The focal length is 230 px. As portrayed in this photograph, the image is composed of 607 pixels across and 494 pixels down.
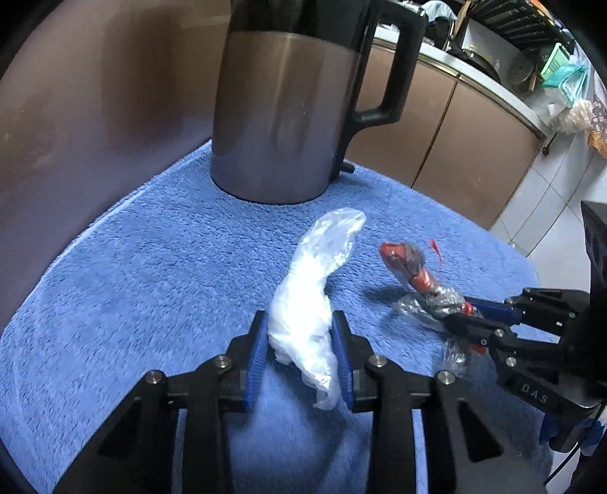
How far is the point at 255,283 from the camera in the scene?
6.36 inches

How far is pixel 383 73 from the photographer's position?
0.605 meters

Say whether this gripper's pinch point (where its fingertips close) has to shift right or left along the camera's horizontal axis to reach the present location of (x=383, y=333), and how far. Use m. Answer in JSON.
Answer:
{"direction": "right", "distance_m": 0.059}

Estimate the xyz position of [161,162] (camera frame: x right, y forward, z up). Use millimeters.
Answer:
(-175, 238, 117)

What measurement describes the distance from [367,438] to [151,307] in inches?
6.35

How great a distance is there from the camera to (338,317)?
11.3cm

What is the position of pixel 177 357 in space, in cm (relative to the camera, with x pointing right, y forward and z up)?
(-7.4, 11.6, -6.1)

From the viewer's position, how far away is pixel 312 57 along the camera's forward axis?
0.424ft

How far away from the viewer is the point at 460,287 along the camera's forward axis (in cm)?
19.4

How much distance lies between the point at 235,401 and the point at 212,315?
0.274ft

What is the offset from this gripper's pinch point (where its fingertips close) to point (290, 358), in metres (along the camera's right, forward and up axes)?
(-0.004, -0.028, -0.014)

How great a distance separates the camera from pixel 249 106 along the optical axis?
0.525 feet

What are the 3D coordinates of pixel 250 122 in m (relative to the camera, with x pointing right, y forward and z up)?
(-0.043, 0.170, 0.112)

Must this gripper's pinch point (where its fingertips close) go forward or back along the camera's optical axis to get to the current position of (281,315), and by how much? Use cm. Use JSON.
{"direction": "back", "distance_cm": 2.3}

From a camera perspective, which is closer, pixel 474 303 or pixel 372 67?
pixel 474 303

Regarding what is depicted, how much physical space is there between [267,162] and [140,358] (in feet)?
0.605

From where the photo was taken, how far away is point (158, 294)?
0.139 metres

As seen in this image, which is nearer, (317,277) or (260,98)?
(317,277)

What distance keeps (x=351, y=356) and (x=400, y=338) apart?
0.085m

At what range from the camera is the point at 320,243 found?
132 mm

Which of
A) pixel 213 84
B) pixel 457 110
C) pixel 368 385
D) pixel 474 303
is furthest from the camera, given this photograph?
pixel 457 110

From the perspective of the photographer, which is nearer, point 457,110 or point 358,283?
point 358,283

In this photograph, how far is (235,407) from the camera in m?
0.065

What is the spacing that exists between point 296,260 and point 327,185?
15.6cm

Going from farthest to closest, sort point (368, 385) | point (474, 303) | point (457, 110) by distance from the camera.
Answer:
point (457, 110) → point (474, 303) → point (368, 385)

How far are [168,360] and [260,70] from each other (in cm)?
21.3

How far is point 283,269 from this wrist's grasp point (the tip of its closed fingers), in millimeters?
52
